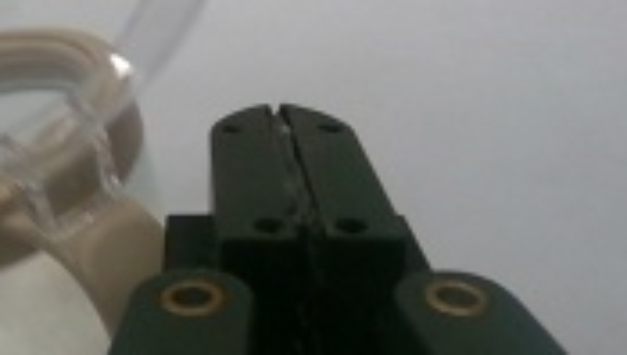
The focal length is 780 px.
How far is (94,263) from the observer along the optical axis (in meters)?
0.124

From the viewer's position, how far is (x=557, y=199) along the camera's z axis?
0.864 feet

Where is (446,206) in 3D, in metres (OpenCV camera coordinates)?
(0.042, 0.009, 0.266)

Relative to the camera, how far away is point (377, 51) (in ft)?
1.140

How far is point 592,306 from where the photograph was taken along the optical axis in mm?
229

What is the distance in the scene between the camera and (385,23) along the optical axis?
0.368 meters

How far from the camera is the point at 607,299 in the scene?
0.755 feet

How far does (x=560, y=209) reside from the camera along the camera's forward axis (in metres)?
0.259

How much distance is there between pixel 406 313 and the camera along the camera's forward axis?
0.074 m

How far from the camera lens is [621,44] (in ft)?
1.084

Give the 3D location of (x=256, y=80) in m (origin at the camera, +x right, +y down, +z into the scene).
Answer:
(-0.026, -0.043, 0.342)

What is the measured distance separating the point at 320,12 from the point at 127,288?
281 millimetres

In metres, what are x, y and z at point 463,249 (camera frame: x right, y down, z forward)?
(0.045, 0.022, 0.250)
